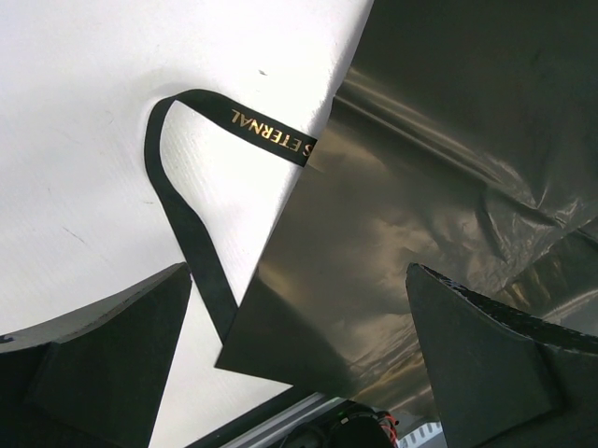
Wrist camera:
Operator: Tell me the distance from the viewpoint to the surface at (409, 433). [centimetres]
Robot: 41.5 cm
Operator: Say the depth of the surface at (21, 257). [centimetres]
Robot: 26.2 cm
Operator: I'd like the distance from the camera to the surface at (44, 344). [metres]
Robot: 0.069 m
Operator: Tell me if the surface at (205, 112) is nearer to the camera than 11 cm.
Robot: nope
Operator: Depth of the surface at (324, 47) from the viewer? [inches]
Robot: 11.1 in
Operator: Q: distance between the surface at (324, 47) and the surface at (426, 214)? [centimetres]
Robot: 17.5 cm
